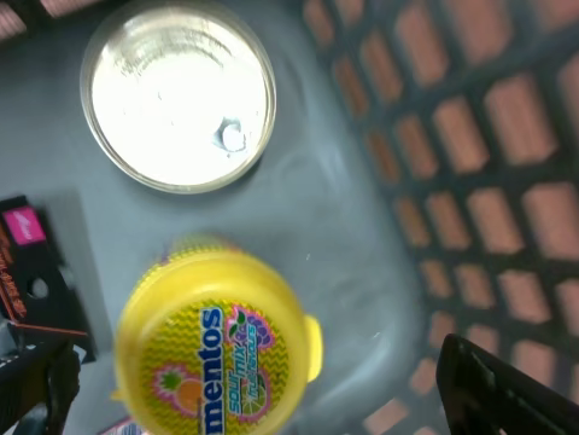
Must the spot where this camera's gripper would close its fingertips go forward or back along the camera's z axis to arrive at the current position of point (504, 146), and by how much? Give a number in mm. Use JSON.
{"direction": "forward", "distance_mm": 37}

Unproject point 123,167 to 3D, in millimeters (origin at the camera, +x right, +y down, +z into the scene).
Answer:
(-65, -20, 148)

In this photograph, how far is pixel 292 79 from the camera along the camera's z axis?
19.7cm

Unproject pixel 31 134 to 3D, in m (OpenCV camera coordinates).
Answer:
(-0.115, -0.037, 0.164)

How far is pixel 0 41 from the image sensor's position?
146mm

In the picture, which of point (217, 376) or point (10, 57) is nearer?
point (217, 376)

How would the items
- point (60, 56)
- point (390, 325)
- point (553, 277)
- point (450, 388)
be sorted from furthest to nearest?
point (390, 325), point (60, 56), point (553, 277), point (450, 388)

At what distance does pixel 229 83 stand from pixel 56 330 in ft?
0.43

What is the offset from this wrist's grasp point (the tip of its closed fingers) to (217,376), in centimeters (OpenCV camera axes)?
(-1.0, 0.7, 0.5)

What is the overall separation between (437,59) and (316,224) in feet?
0.32

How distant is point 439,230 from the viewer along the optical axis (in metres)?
0.18

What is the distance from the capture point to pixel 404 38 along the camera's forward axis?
0.14m

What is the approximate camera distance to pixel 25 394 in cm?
7.2

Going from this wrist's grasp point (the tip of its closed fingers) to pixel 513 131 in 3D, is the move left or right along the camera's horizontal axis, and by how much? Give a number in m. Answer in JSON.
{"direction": "right", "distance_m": 0.078}

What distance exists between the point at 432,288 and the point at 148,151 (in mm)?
151

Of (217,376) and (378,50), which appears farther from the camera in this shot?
(378,50)

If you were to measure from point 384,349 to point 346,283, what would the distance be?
0.141 ft

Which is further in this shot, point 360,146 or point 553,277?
point 360,146

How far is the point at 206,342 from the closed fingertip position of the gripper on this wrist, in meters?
0.01

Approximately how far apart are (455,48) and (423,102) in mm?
25

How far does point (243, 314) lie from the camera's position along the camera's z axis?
3.99 inches

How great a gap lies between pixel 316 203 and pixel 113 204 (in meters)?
0.10

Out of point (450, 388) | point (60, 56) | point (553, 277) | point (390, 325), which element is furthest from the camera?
point (390, 325)

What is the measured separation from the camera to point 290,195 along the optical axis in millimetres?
202

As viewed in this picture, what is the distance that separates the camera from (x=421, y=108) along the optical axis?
15.3 cm

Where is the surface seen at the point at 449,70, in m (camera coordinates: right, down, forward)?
(0.053, -0.049, 0.134)

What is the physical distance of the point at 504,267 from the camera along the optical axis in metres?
0.16
